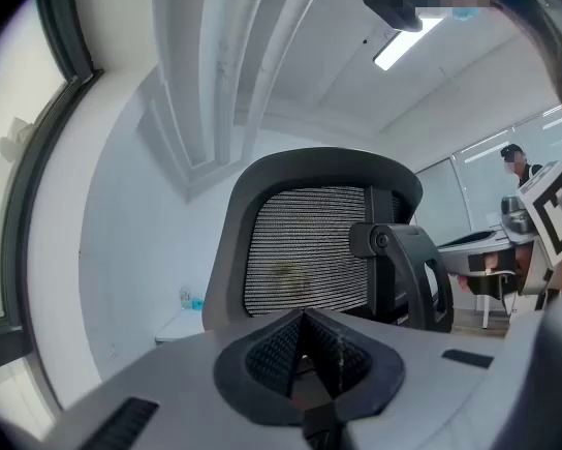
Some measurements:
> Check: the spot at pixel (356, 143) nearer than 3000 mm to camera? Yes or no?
Yes.
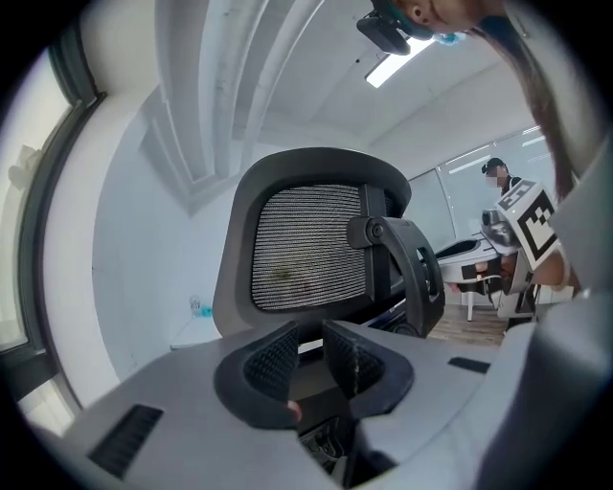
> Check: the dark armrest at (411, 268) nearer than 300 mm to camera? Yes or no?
Yes.
